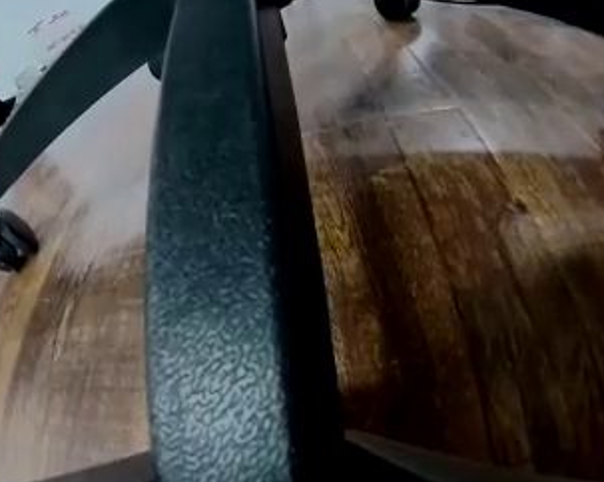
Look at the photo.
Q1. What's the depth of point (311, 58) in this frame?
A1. 37.4 centimetres.

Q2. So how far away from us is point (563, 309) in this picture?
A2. 12.8 centimetres.

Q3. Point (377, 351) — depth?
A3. 13.8 centimetres.

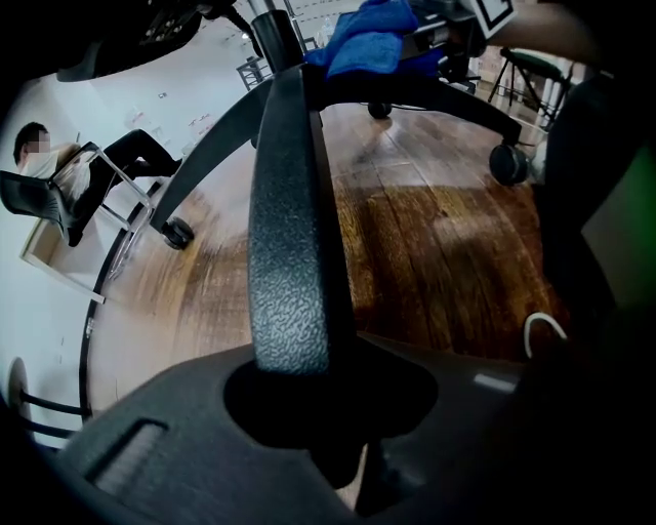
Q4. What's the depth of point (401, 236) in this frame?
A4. 15.9 centimetres.

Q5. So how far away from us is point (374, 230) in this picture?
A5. 17.1 centimetres.

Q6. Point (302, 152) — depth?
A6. 10.3 centimetres.

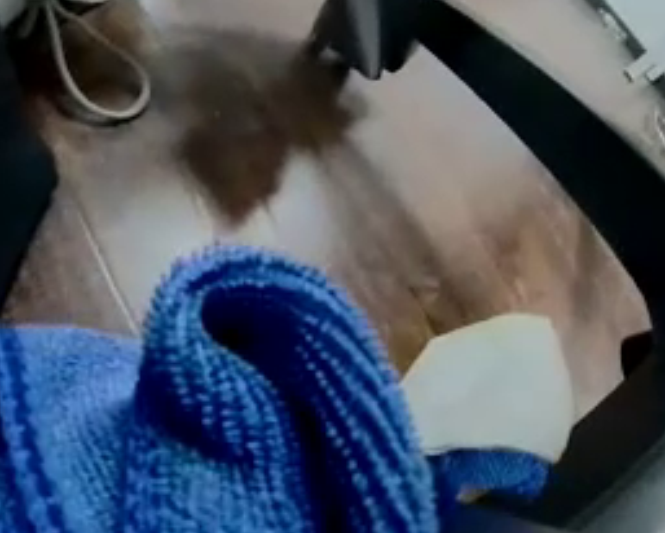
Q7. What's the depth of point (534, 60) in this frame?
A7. 21.2 centimetres.

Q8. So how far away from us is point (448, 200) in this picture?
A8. 32.4 centimetres.

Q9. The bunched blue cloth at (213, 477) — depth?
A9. 6.5 centimetres.

